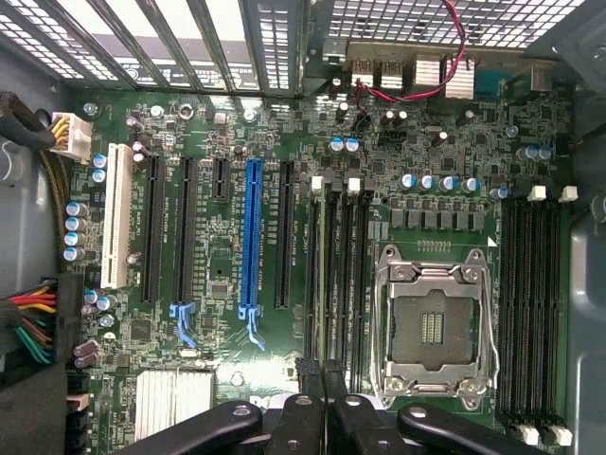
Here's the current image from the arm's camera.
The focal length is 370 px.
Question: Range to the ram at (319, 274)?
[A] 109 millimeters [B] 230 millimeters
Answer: B

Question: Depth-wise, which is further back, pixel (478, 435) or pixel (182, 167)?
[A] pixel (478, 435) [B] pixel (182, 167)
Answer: B

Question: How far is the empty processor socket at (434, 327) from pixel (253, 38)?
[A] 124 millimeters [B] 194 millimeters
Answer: B

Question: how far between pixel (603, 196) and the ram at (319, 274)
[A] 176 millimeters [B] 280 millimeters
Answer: A

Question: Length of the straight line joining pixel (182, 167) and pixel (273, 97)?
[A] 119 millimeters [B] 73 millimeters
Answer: B

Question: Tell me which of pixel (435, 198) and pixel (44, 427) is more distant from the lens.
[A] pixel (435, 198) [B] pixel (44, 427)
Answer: A

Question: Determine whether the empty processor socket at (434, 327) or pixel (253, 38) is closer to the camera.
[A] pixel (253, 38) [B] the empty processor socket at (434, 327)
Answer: A

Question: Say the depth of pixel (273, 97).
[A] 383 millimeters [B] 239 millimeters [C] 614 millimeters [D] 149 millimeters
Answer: B

